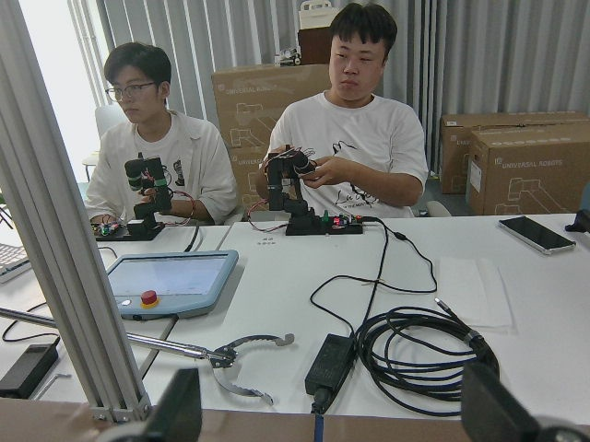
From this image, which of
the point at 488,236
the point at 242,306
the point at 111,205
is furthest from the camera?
the point at 111,205

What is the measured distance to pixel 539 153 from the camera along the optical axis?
229.6 cm

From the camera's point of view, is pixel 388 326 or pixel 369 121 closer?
pixel 388 326

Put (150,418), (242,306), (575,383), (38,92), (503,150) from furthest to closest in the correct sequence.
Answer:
(503,150) > (242,306) > (575,383) > (38,92) > (150,418)

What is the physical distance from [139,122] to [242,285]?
77.8cm

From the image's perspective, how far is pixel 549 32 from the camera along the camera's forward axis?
2.736 m

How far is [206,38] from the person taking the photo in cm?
292.5

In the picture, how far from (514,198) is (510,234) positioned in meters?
1.606

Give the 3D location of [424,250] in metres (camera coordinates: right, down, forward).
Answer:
(0.279, 0.071, 0.957)

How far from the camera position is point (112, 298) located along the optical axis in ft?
1.512

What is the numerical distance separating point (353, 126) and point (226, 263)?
689 mm

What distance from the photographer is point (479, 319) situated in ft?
2.403

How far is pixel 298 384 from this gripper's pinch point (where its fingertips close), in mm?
522

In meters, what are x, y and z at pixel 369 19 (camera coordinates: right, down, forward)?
(0.188, -0.542, 1.161)

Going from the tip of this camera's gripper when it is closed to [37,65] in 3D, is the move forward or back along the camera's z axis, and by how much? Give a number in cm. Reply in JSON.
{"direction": "forward", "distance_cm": 20.1}

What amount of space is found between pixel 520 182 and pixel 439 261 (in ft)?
5.748

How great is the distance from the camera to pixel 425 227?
1051mm

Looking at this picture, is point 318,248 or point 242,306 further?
point 318,248

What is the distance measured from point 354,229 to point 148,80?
79.4 centimetres

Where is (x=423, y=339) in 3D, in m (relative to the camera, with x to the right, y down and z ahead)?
(0.203, 0.200, 0.702)

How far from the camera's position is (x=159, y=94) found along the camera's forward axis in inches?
53.36

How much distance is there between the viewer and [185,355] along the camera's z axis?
0.698 m

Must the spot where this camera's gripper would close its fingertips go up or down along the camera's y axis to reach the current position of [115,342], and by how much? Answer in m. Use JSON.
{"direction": "down", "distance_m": 0.076}

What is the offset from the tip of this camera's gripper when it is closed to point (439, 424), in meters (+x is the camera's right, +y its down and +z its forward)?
(0.145, 0.172, 0.318)

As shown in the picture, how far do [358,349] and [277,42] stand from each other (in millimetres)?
2612

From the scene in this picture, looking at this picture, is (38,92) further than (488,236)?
No

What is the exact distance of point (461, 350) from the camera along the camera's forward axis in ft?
2.206
